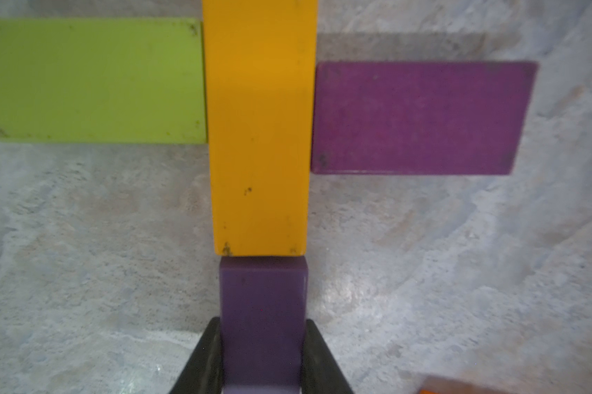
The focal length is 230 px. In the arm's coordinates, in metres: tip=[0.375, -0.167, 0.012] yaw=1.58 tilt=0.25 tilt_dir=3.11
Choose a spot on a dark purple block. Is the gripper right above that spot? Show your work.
Dark purple block: pixel (262, 294)
Spot straight below the gripper: (265, 328)
Error right in the picture ~ -0.002 m
Error up in the picture ~ 0.025 m
Picture right, in the arm's axes = (cos(yaw), sin(yaw)) = (cos(1.58), sin(1.58)) = (-0.009, 1.000)
Picture up, in the arm's axes = (-sin(yaw), cos(yaw)) = (-1.000, -0.009)
Move = error right * picture right + error up * picture up = -0.002 * (-0.009, 1.000) + 0.025 * (-1.000, -0.009) = (-0.025, -0.002) m
New position = tip + move = (0.375, -0.167) + (-0.025, -0.002) = (0.350, -0.169) m
Distance to move = sqrt((-0.025)**2 + (-0.002)**2) = 0.025 m
Lined up (within 0.02 m)? 0.025 >= 0.02, so no
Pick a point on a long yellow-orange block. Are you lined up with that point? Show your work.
Long yellow-orange block: pixel (259, 121)
Spot straight below the gripper: (265, 328)
Error right in the picture ~ -0.002 m
Error up in the picture ~ 0.075 m
Picture right, in the arm's axes = (cos(yaw), sin(yaw)) = (cos(1.58), sin(1.58)) = (-0.009, 1.000)
Picture up, in the arm's axes = (-sin(yaw), cos(yaw)) = (-1.000, -0.009)
Move = error right * picture right + error up * picture up = -0.002 * (-0.009, 1.000) + 0.075 * (-1.000, -0.009) = (-0.075, -0.003) m
New position = tip + move = (0.375, -0.167) + (-0.075, -0.003) = (0.300, -0.170) m
Distance to move = sqrt((-0.075)**2 + (-0.003)**2) = 0.075 m
Lined up (within 0.02 m)? 0.075 >= 0.02, so no
